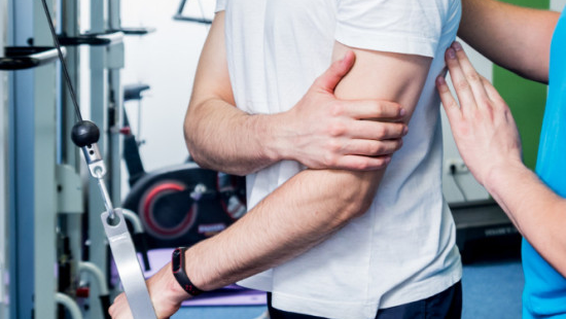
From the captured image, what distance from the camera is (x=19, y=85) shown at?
3.30 m

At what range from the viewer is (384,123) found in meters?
1.04

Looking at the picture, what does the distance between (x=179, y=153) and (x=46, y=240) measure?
6.24 feet

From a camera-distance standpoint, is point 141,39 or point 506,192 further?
point 141,39

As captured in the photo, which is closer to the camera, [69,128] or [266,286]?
[266,286]

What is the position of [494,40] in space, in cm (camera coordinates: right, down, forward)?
(32, -18, 133)

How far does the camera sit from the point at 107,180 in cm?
316

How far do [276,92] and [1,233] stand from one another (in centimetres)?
110

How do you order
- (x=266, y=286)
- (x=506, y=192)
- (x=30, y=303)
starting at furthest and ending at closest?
(x=30, y=303), (x=266, y=286), (x=506, y=192)

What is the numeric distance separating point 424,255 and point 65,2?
5.78 ft

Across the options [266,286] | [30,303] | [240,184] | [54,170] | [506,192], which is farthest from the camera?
[240,184]

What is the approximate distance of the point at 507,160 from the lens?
106 cm

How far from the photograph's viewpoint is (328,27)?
1129 mm

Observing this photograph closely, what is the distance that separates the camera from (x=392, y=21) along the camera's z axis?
3.38 feet

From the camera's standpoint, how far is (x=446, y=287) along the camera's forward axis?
1.20 meters

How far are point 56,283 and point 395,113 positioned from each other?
1.76m

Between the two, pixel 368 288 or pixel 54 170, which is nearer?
pixel 368 288

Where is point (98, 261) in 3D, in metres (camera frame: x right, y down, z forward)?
(-0.63, 0.35, 3.12)

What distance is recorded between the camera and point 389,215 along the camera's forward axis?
1155 millimetres

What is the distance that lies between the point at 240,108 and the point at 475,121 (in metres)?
0.36

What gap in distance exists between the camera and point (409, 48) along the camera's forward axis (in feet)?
3.42

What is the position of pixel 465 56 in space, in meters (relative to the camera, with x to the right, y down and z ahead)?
(0.24, -0.14, 1.16)

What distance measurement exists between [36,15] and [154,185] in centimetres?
175
